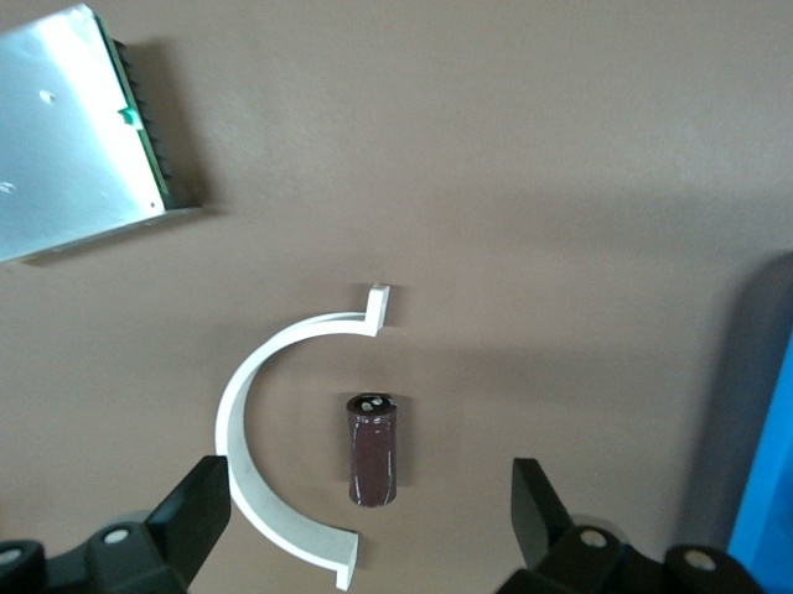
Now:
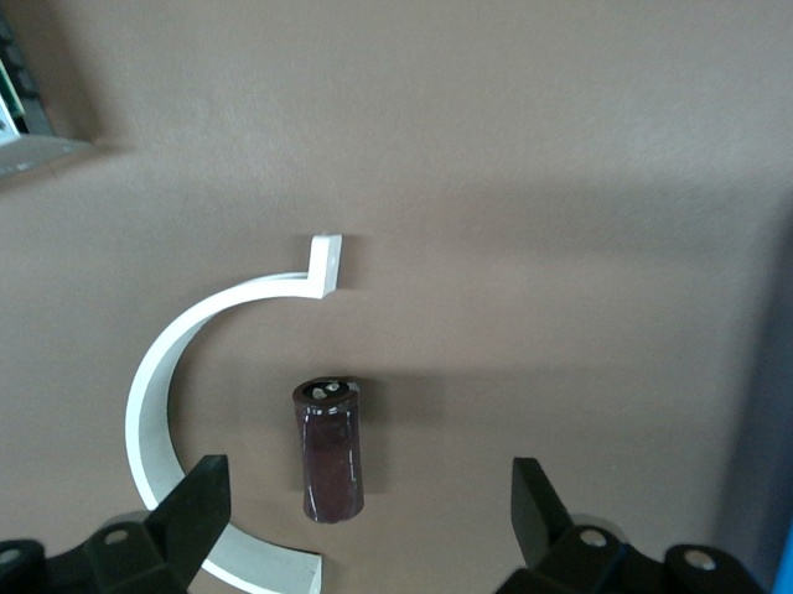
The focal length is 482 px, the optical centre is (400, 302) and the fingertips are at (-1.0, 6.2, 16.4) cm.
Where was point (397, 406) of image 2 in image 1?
[425, 416]
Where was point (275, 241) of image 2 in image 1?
[338, 287]
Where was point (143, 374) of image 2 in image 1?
[230, 391]
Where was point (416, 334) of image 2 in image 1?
[444, 362]
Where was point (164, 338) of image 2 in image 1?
[250, 363]
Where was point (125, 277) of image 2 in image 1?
[219, 314]
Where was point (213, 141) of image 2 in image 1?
[291, 206]
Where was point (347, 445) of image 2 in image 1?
[387, 447]
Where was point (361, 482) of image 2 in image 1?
[395, 476]
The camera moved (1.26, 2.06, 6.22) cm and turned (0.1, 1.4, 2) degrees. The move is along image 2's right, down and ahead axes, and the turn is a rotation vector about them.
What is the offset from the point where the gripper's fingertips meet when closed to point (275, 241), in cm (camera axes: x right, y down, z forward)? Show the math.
Match in image 1: (338, 287)
Lens distortion: small
Corrected for the turn = (338, 287) rotated by (-0.1, -1.4, -2) degrees = (326, 290)
Parallax in x = 326 − 275 = 51 px
Pixels from centre = 326 − 400 = -74 px
Depth = (focal length × move right − pixels from centre × move ahead) / parallax = (482 × 1.26 − (-74) × 6.22) / 51 = (607.32 − (-460.28)) / 51 = 1067.6 / 51 = 20.9 cm
Right of the camera = (x − centre x) × depth / focal length = (275 − 400) × 20.9 / 482 = -5.4 cm
Down from the camera = (y − centre y) × depth / focal length = (241 − 302) × 20.9 / 482 = -2.6 cm
Offset = (right, down, depth) − fingertips = (-5.4, -2.6, 20.9) − (-1.0, 6.2, 16.4) = (-4.4, -8.8, 4.5) cm
If I closed now, would that point be between the fingertips? no
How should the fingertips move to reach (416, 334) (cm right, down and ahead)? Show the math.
Match in image 1: (444, 362)
Lens distortion: small
Corrected for the turn = (444, 362) rotated by (-0.1, -1.4, -2) degrees = (434, 361)
Parallax in y = 361 − 334 = 27 px
Pixels from centre = 361 − 302 = 59 px
Depth = (focal length × move down − pixels from centre × move ahead) / parallax = (482 × 2.06 − 59 × 6.22) / 27 = (992.92 − 366.98) / 27 = 625.94 / 27 = 23.2 cm
Right of the camera = (x − centre x) × depth / focal length = (416 − 400) × 23.2 / 482 = 0.8 cm
Down from the camera = (y − centre y) × depth / focal length = (334 − 302) × 23.2 / 482 = 1.5 cm
Offset = (right, down, depth) − fingertips = (0.8, 1.5, 23.2) − (-1.0, 6.2, 16.4) = (1.8, -4.7, 6.8) cm
If I closed now, would that point be between the fingertips? no
